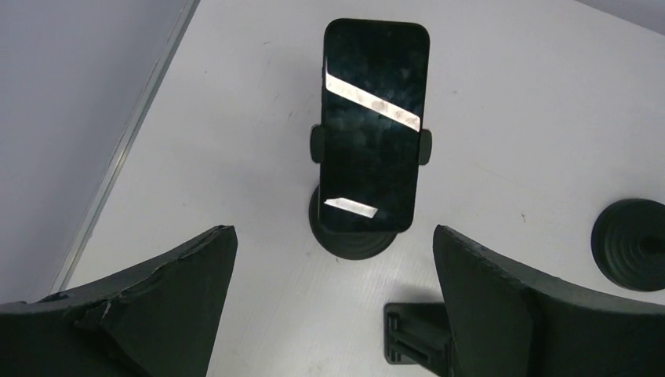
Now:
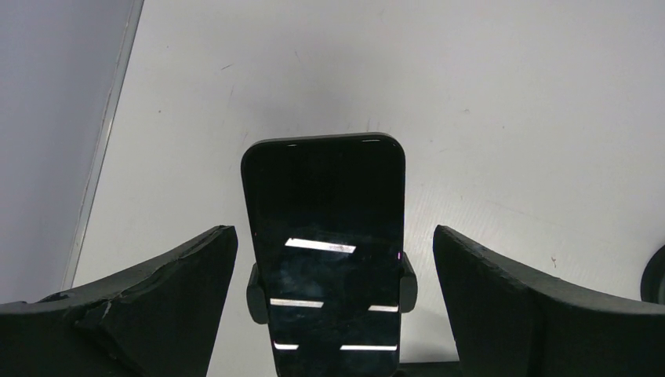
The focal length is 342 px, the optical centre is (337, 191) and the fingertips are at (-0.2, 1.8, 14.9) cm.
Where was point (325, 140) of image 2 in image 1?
[381, 22]
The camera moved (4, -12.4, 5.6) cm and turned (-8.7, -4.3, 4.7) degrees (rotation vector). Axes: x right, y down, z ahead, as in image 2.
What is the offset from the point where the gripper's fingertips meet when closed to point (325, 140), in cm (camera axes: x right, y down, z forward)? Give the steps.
In image 1: (381, 22)
Lens distortion: small
Corrected for the turn = (381, 22) rotated by (8.7, 4.3, -4.7) degrees = (395, -56)
Disparity in y = -56 − 140 = -196 px
Pixels from centre = -56 − 191 = -247 px
Depth = (focal length × move down − pixels from centre × move ahead) ÷ disparity = (342 × (-12.4) − (-247) × 5.6) ÷ (-196) = (-4240.8 − (-1383.2)) ÷ (-196) = -2857.6 ÷ (-196) = 14.6 cm
Right of the camera = (x − centre x) × depth ÷ focal length = (325 − 337) × 14.6 ÷ 342 = -0.5 cm
Down from the camera = (y − centre y) × depth ÷ focal length = (140 − 191) × 14.6 ÷ 342 = -2.2 cm
Offset = (right, down, depth) − fingertips = (-0.5, -2.2, 14.6) − (-0.2, 1.8, 14.9) = (-0.3, -4.0, -0.3) cm
If I closed now, would that point be between the fingertips? no
